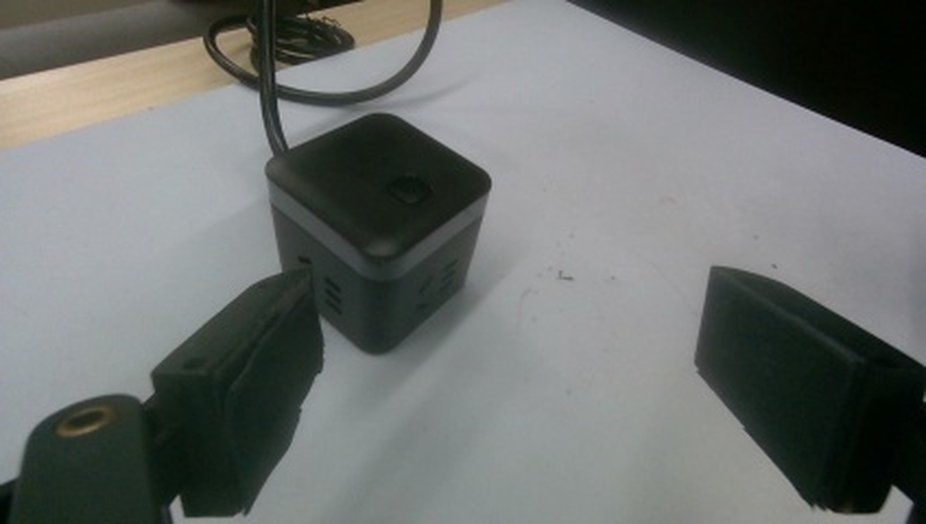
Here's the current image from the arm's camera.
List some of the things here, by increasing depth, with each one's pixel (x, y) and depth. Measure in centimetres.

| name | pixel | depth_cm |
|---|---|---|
| black cube power strip | [385, 217] | 14.6 |
| coiled black cable | [298, 38] | 35.5 |

